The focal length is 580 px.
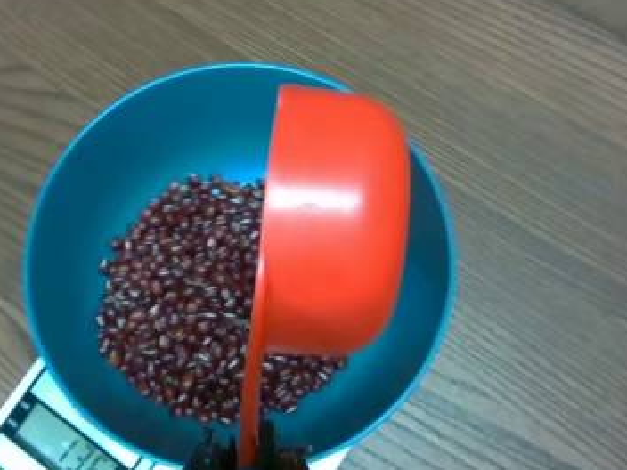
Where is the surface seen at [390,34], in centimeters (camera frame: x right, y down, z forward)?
(5.0, -13.1, 39.1)

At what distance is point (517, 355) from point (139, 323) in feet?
0.662

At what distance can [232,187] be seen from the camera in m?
0.290

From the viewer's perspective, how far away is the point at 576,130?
37.4 centimetres

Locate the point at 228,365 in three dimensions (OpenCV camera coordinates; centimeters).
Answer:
(-3.7, 5.8, 25.0)

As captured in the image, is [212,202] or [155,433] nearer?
[155,433]

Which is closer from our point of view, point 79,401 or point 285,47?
point 79,401

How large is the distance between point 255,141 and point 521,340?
0.590ft

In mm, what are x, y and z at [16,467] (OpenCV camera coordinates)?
(-144, 113, 264)

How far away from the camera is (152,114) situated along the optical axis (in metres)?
0.252

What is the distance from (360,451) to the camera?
0.296 metres

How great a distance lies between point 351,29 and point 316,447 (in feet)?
0.921

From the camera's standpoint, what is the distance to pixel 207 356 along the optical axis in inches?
9.82

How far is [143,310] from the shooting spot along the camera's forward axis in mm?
252

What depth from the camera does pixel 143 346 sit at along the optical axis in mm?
245

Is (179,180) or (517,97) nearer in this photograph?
(179,180)

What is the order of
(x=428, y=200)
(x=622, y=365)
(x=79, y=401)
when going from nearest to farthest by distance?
(x=79, y=401), (x=428, y=200), (x=622, y=365)

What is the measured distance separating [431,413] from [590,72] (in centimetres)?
24.4

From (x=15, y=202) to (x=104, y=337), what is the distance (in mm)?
139

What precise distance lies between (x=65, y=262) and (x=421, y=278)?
0.150m

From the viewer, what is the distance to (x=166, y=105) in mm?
253

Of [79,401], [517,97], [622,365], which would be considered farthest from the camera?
[517,97]

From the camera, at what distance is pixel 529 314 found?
329 mm
